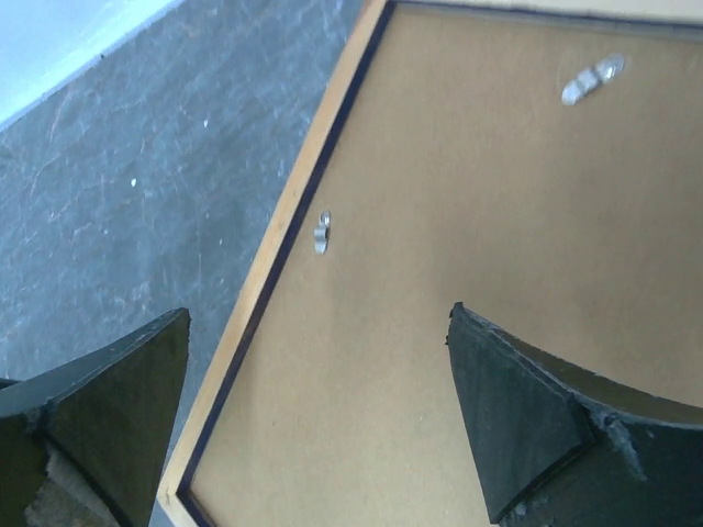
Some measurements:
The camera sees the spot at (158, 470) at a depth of 117 millimetres.
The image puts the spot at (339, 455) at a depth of 239 millimetres.
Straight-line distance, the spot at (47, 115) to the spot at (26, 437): 591 millimetres.
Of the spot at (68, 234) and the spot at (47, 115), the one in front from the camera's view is the spot at (68, 234).
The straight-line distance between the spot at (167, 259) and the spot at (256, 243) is 94 millimetres.
